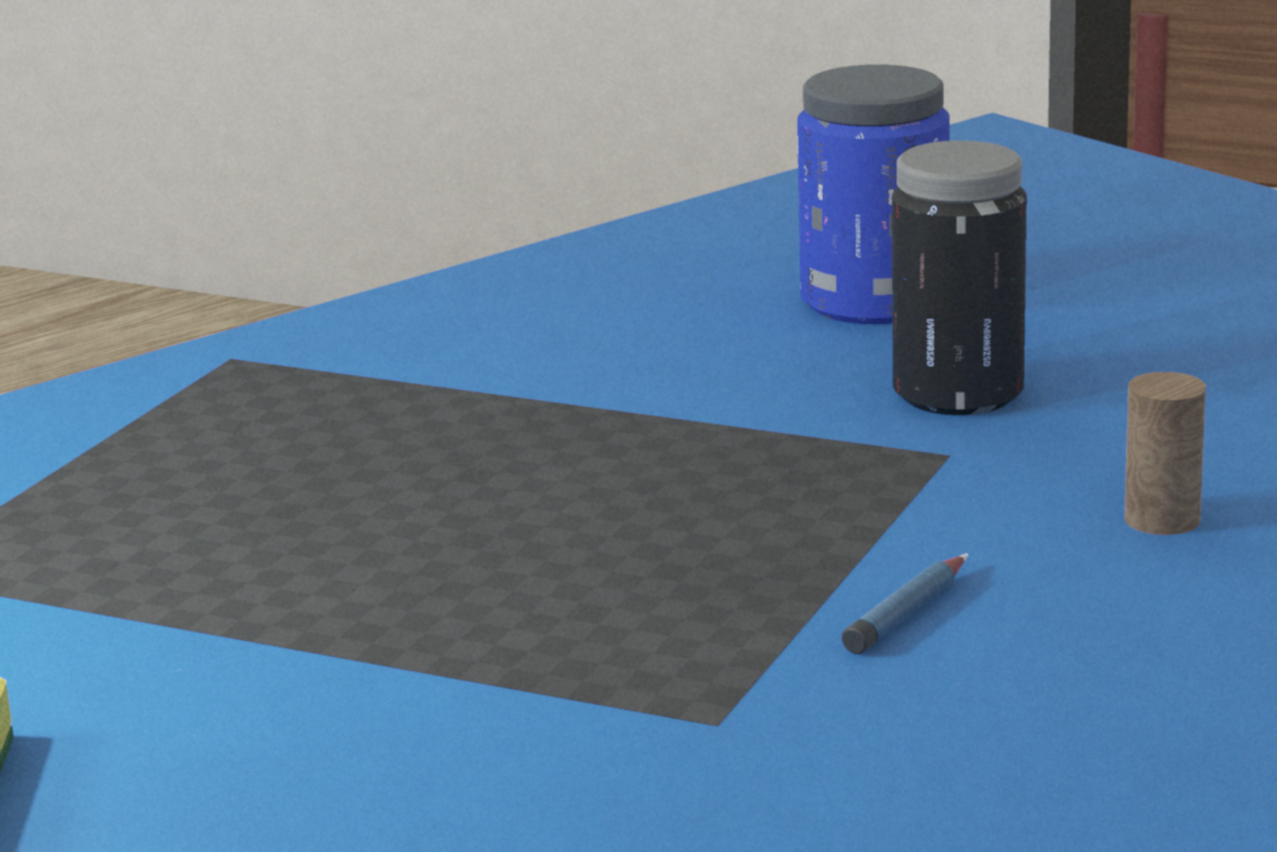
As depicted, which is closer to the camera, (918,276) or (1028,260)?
(918,276)

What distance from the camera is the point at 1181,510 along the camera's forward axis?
1.285 m

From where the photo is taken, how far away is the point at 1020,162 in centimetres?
140.1

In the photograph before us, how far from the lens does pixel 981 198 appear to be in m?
1.385

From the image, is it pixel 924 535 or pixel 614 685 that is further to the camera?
pixel 924 535

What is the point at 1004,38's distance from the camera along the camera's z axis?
3.628 meters

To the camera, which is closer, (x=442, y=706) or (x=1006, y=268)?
(x=442, y=706)

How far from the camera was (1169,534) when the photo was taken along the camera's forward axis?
128.8cm

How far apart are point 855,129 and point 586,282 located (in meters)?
0.210

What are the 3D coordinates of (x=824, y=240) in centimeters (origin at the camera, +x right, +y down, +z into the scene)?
(10.3, -10.2, 154.7)

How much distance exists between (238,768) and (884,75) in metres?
0.623

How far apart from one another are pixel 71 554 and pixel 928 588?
0.404 metres

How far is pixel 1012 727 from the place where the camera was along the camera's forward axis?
1125 mm

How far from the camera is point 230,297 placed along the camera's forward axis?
4342 millimetres

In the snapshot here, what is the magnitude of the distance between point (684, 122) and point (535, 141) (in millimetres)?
243

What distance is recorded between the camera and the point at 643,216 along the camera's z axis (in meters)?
1.753

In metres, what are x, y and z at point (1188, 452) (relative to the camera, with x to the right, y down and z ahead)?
(0.251, 0.012, 1.275)
